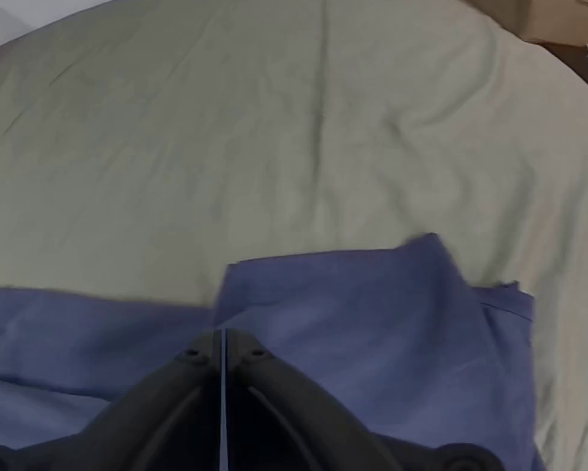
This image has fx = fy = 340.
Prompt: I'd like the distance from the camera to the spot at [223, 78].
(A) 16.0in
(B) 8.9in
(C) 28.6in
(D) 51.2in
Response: A

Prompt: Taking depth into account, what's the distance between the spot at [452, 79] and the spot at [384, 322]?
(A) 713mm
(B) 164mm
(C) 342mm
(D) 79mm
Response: C

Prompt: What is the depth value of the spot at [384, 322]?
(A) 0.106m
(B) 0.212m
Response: B

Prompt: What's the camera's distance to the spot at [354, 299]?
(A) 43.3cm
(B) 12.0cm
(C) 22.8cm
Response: C

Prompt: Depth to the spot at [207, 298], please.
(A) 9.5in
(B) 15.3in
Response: A

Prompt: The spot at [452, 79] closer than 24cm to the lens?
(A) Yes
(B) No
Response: B

